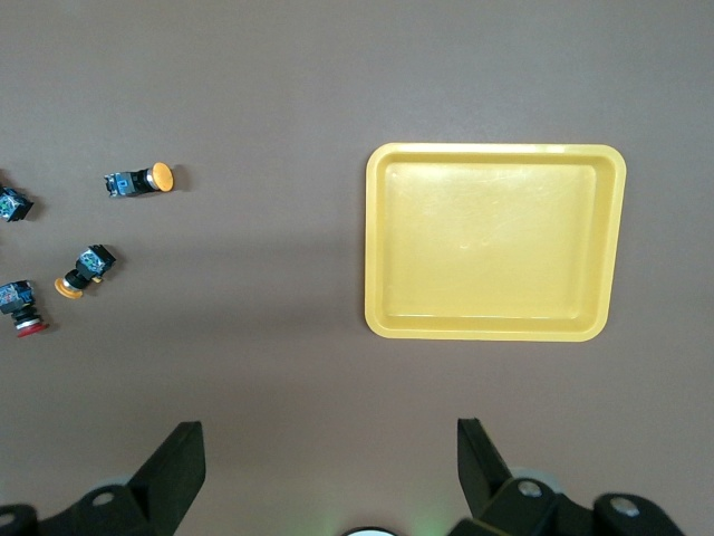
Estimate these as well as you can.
Give me the range from the camera to point (63, 357). approx. 66.2 cm
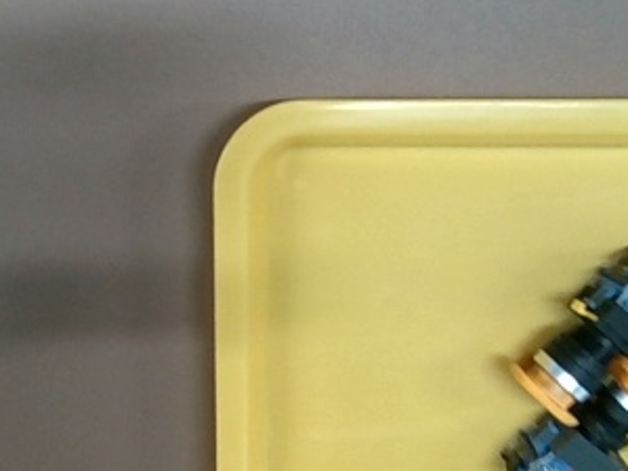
Give me the range from the camera to the yellow tray at (374, 419). approx. 40.6 cm
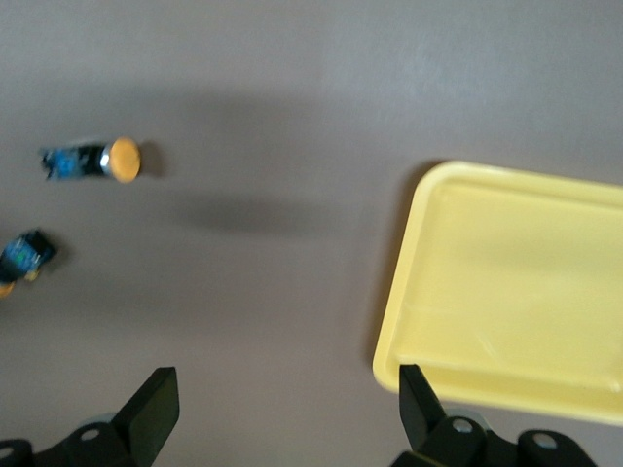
Give me the range from the camera to the tray at (515, 282). approx. 40.4 cm
